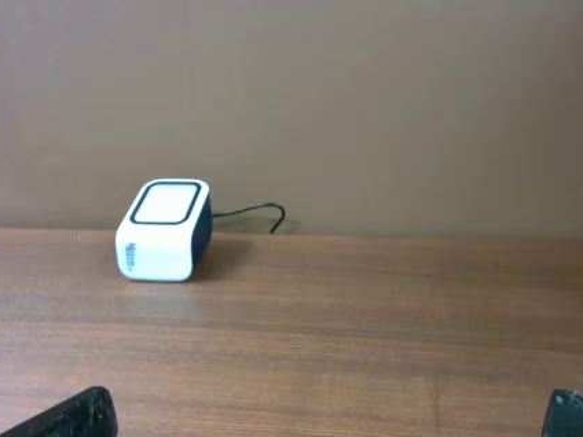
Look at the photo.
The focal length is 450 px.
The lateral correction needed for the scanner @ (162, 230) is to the left.
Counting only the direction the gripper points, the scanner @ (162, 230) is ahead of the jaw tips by 38.7 cm.
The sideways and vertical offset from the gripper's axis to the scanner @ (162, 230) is 18.9 cm left and 11.9 cm down.
